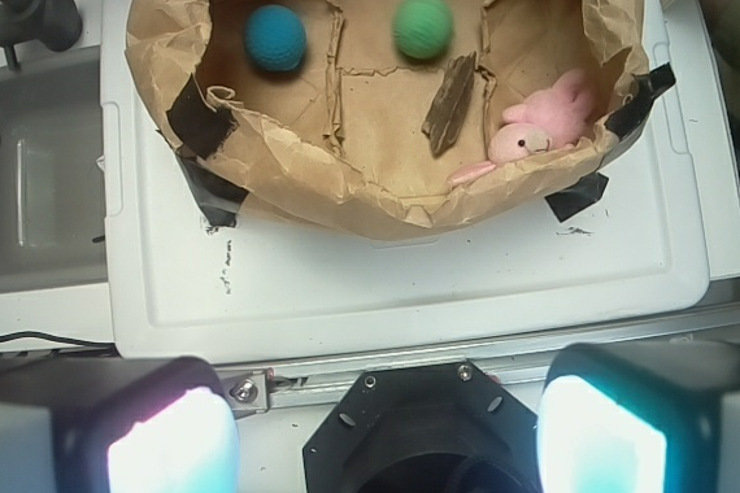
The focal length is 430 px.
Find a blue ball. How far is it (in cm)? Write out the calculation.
Pixel: (274, 33)
Opposite edges: (275, 5), (275, 70)
Size in the image = 70 − 5 = 65 px
Actual size ≈ 4.2 cm
Depth = focal length × actual size ÷ size in the image = 430 × 4.2 ÷ 65 = 27.8 cm
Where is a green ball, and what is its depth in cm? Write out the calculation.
Pixel: (423, 22)
Opposite edges: (394, 27), (452, 27)
Size in the image = 452 − 394 = 58 px
Actual size ≈ 3.9 cm
Depth = focal length × actual size ÷ size in the image = 430 × 3.9 ÷ 58 = 28.9 cm
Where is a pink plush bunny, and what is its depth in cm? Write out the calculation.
Pixel: (548, 122)
Opposite edges: (449, 182), (593, 95)
Size in the image = √((593 − 449)² + (182 − 95)²) = 168 px
Actual size ≈ 10.8 cm
Depth = focal length × actual size ÷ size in the image = 430 × 10.8 ÷ 168 = 27.6 cm
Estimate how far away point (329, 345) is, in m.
0.288
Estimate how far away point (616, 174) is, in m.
0.296
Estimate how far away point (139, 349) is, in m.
0.293
